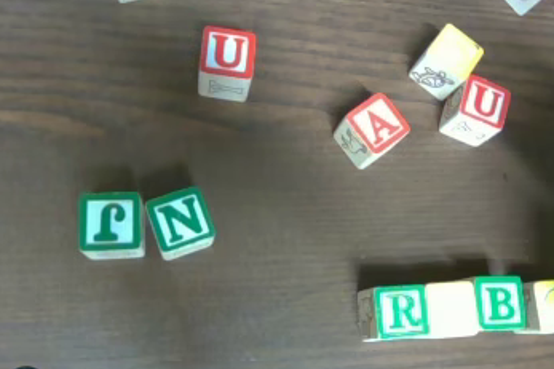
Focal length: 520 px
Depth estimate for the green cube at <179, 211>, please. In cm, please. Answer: 26.9 centimetres
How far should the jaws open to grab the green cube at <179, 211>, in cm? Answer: 2.9 centimetres
